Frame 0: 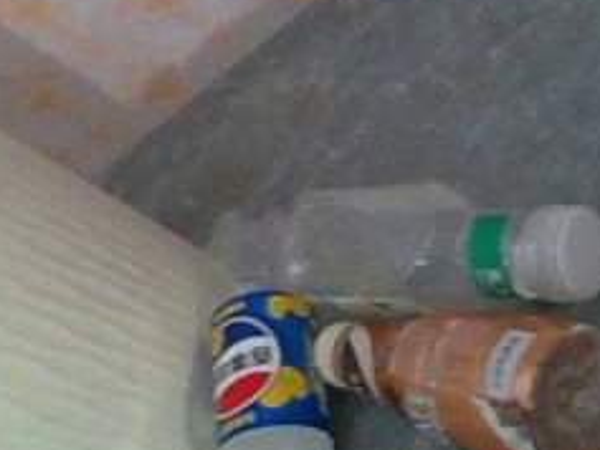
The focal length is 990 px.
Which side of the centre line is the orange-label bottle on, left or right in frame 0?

Right

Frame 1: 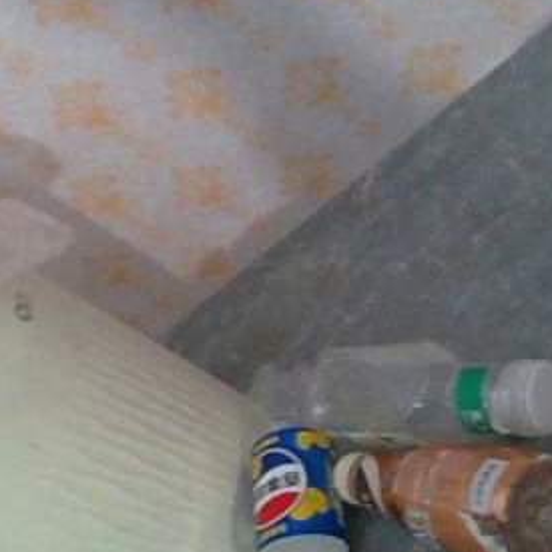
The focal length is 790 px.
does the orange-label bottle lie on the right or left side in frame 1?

Right

